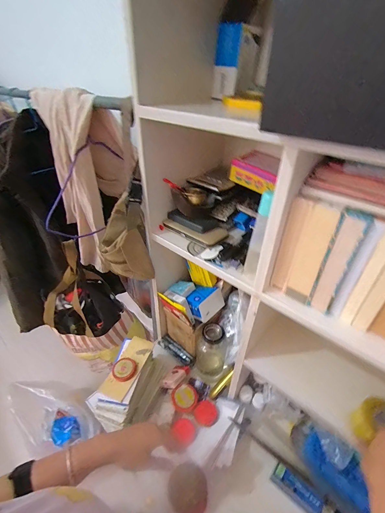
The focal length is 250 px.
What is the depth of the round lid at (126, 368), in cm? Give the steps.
Edge pixels: (111, 369), (137, 369)
Physical size: about 7.0 cm
Size in the image = 137 - 111 = 26 px
Depth = focal length * physical size / size in the image = 250 * 7.0 / 26 = 67.3 cm
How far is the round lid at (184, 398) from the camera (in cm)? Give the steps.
Edge pixels: (184, 383), (184, 413)
Physical size: about 8.8 cm
Size in the image = 413 - 383 = 30 px
Depth = focal length * physical size / size in the image = 250 * 8.8 / 30 = 73.3 cm
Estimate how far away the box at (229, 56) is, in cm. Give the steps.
Edge pixels: (230, 23), (221, 100)
Physical size: about 16.1 cm
Size in the image = sqrt((230 - 221)^2 + (100 - 23)^2) = 78 px
Depth = focal length * physical size / size in the image = 250 * 16.1 / 78 = 51.6 cm
